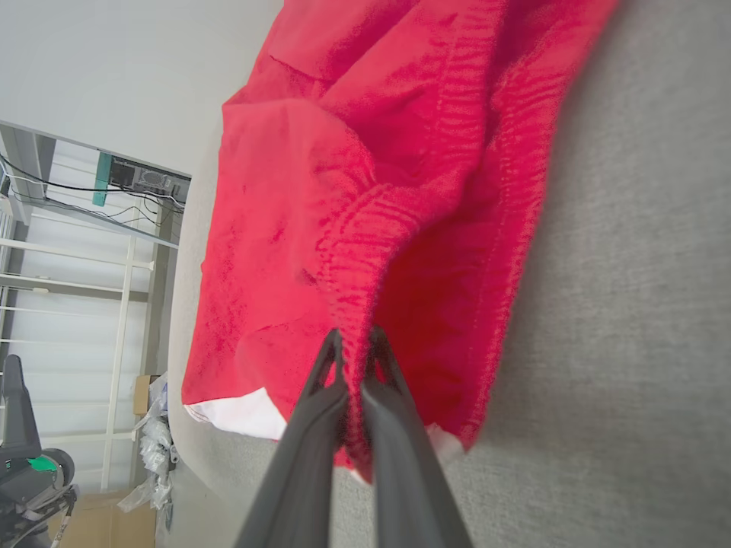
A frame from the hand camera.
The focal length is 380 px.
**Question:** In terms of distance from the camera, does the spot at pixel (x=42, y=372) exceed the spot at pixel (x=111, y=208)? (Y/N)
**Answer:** Y.

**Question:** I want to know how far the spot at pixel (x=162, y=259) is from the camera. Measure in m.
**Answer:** 1.94 m.

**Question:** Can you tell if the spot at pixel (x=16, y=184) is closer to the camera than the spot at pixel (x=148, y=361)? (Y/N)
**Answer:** Y.

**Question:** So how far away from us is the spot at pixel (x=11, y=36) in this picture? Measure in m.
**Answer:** 0.62 m.

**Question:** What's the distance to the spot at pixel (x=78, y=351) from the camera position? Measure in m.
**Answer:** 1.84 m.

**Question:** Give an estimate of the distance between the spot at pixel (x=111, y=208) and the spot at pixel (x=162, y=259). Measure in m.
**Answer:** 0.51 m.

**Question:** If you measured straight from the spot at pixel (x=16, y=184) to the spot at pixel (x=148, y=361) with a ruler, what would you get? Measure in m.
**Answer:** 1.19 m.

